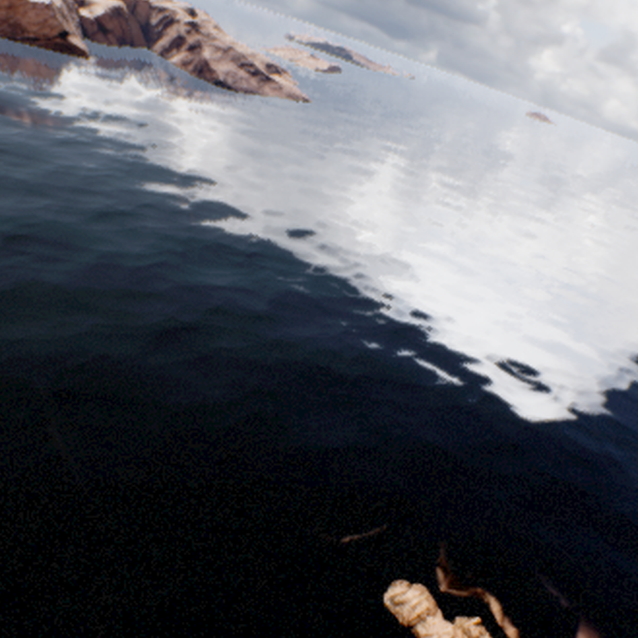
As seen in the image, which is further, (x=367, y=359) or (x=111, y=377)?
(x=367, y=359)

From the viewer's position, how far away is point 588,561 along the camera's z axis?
34.2 metres

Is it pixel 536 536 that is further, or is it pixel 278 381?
pixel 278 381

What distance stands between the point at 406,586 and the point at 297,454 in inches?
384

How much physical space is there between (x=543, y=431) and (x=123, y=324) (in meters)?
31.2

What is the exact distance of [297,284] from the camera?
5610 cm

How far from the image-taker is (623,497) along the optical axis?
40.9 m

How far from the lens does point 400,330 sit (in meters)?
53.8

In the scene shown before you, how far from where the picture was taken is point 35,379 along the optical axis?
113 ft

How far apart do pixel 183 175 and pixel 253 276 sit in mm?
24885

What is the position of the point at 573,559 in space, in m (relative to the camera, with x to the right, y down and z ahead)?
(14.30, 13.56, 33.99)

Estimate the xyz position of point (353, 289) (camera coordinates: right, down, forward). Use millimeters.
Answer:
(3323, -2643, 58674)

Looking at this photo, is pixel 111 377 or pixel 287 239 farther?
pixel 287 239

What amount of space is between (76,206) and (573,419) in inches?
1829

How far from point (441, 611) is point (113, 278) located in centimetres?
3294

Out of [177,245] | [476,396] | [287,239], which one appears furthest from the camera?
[287,239]

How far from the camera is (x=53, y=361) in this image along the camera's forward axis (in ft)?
119

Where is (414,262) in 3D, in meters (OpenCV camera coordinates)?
(10.81, -6.25, 70.56)

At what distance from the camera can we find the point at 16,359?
35.4 m

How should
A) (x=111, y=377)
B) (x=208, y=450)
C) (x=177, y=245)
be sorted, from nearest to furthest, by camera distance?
(x=208, y=450)
(x=111, y=377)
(x=177, y=245)

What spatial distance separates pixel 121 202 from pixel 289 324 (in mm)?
23540

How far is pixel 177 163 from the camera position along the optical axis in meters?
76.8

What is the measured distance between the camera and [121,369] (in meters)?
37.5
